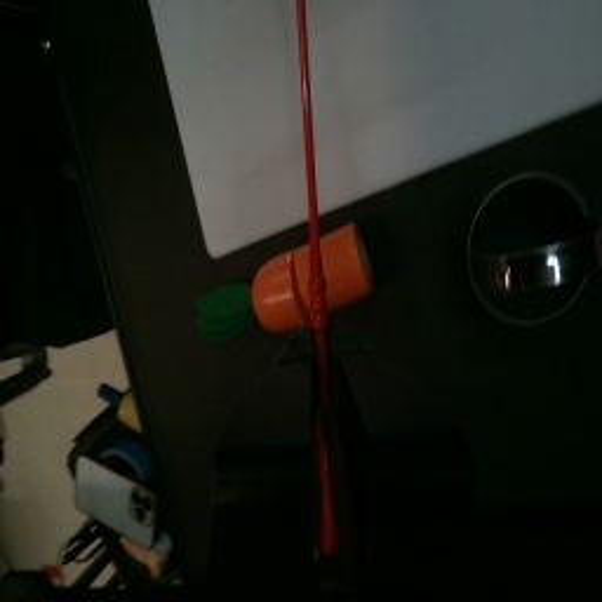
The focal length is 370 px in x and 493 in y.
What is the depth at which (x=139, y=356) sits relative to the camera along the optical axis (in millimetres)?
315

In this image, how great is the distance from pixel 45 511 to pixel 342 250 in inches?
80.49

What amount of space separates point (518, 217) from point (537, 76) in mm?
53

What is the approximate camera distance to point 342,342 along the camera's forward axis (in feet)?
0.397

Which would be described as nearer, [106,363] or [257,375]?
[257,375]

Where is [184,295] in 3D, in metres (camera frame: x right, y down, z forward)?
(-0.093, -0.004, 0.287)

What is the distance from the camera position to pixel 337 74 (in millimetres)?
218

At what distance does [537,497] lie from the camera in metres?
0.221

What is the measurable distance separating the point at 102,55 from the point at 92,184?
0.246ft

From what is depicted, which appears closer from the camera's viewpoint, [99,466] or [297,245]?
[297,245]

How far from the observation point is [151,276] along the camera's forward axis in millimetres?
295

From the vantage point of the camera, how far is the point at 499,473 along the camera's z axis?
22.6cm

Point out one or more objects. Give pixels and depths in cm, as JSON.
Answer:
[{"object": "toy carrot", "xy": [349, 264], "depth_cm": 20.4}]

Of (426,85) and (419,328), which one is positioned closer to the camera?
(426,85)

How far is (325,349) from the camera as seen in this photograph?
0.391 ft

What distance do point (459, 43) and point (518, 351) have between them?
133 mm

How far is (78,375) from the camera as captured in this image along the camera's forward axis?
1.425 metres

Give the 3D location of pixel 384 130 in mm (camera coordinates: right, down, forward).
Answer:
(47, -75, 215)
